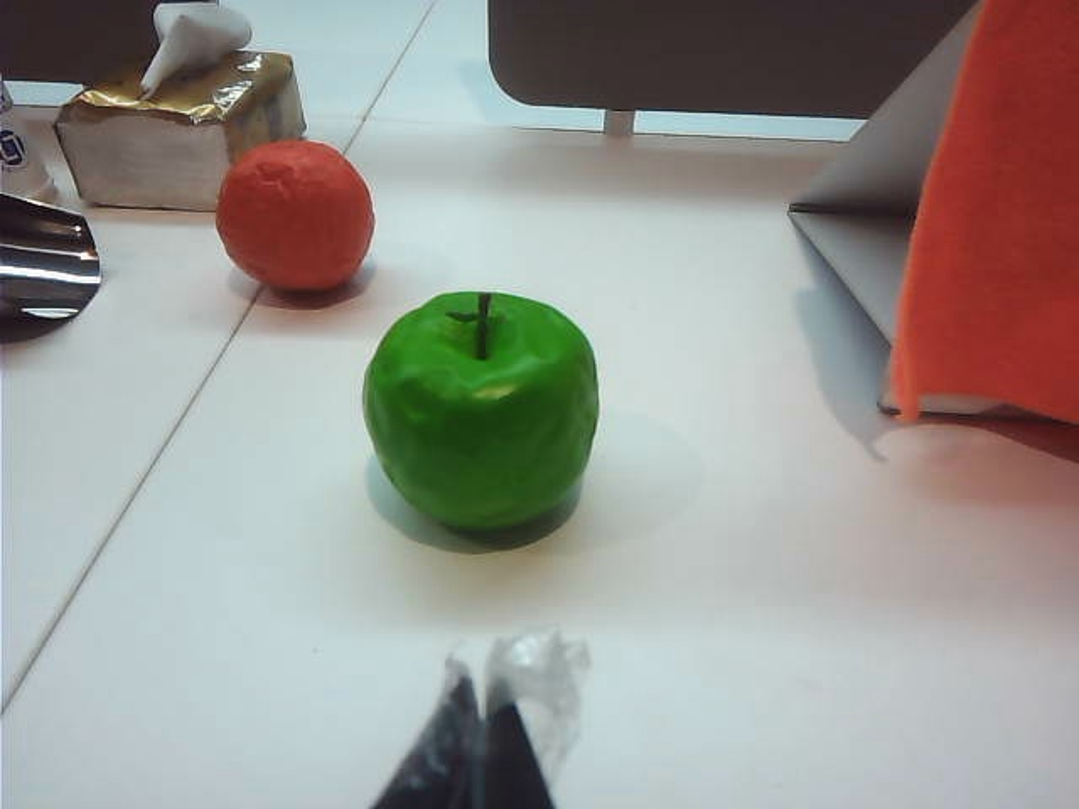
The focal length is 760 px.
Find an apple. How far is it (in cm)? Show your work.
Position in the image: (481, 388)
Edges: (480, 294), (480, 530)
Size in the image = 530 - 294 = 236 px
True size ≈ 7.7 cm
Distance = focal length * true size / size in the image = 760 * 7.7 / 236 = 24.8 cm
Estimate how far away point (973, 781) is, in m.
0.208
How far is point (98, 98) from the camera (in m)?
0.436
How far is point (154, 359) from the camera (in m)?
0.347
